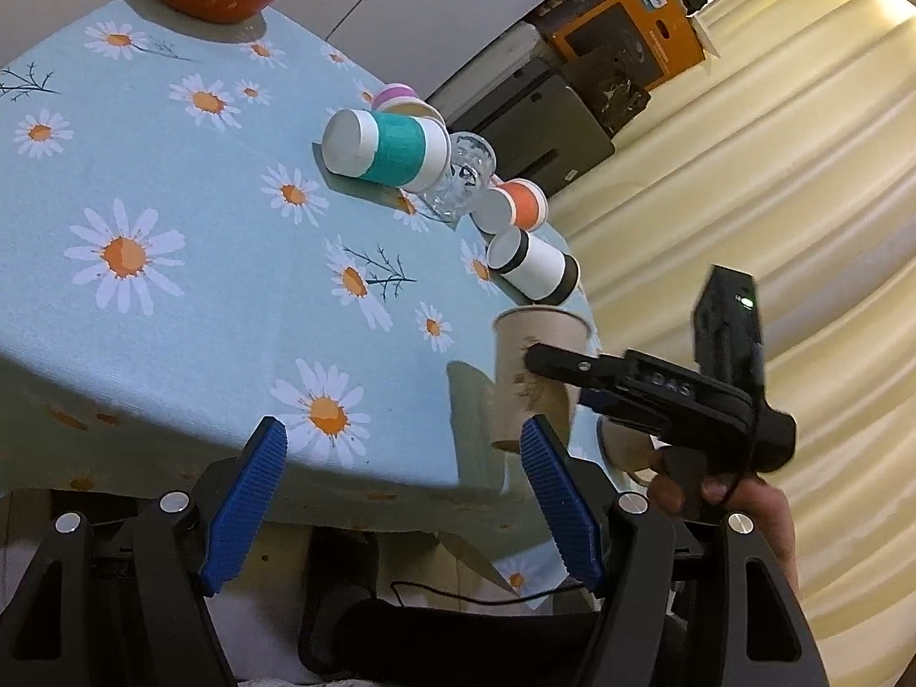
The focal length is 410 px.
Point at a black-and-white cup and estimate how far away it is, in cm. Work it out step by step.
Location: (536, 275)
Endpoints: (519, 290), (545, 242)
Size in the image = sqrt((545 - 519)^2 + (290 - 242)^2) = 55 px
Real size ≈ 6.0 cm
Distance = focal length * real size / size in the image = 410 * 6.0 / 55 = 44.7 cm
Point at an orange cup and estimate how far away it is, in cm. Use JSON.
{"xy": [513, 206], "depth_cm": 43.4}
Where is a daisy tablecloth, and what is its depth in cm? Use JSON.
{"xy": [130, 223], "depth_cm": 16.8}
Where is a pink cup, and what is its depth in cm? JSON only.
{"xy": [398, 99], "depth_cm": 33.7}
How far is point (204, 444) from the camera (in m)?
0.160
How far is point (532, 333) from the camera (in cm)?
24.4
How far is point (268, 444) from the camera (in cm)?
10.1
